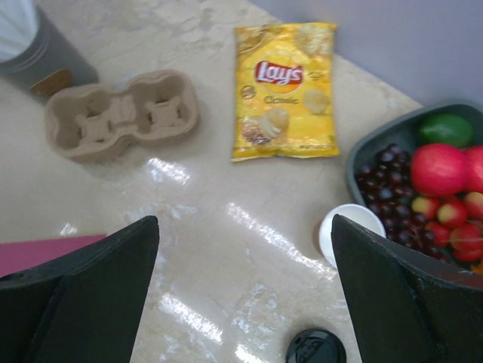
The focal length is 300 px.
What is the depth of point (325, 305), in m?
0.460
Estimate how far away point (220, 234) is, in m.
0.472
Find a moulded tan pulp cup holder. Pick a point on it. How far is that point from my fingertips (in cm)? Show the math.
Where the fingertips would meet: at (244, 221), depth ~ 14.9 cm
Moulded tan pulp cup holder: at (93, 120), depth ~ 46.0 cm
Forward = object depth - fingertip depth = 46.0 - 14.9 = 31.1 cm
Right of the fingertips ~ -23.9 cm
Down from the fingertips ~ -12.0 cm
Distance = sqrt(forward**2 + right**2 + down**2) = sqrt(31.1**2 + (-23.9)**2 + (-12.0)**2) = 41.0 cm
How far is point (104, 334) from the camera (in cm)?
9.2
